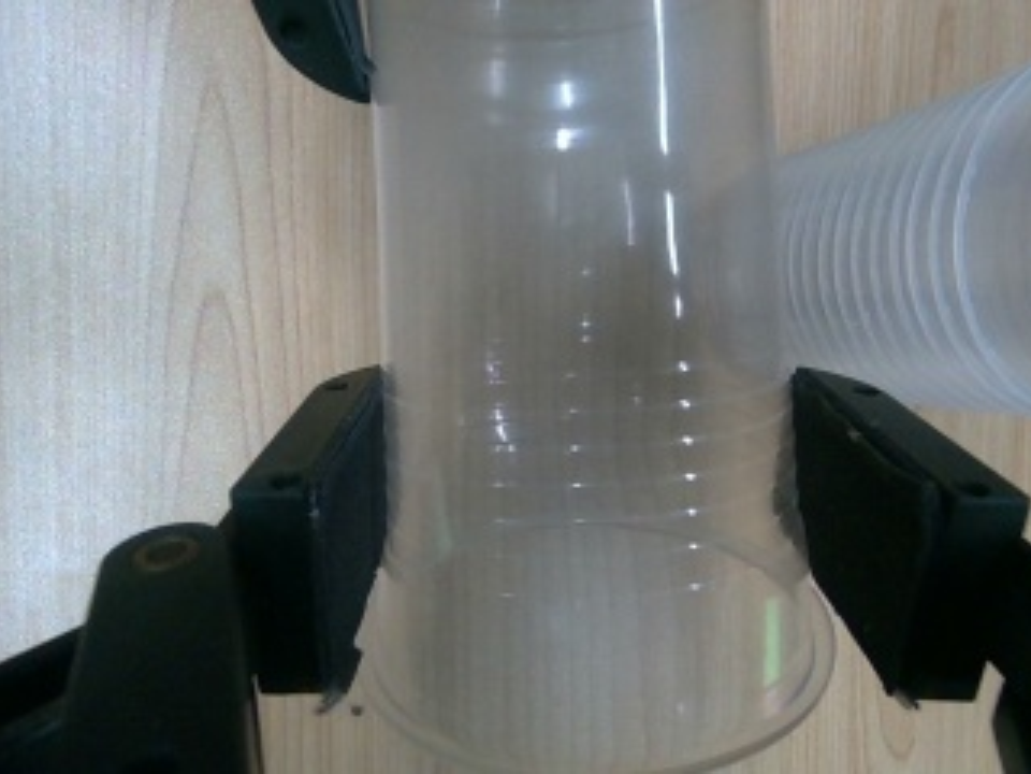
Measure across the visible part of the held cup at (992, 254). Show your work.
True size: about 6.2 cm
Edges: (992, 82), (992, 407)
Size in the image = 407 - 82 = 325 px
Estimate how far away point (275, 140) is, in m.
0.173
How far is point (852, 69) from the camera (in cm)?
22.0
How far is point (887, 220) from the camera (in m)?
0.138
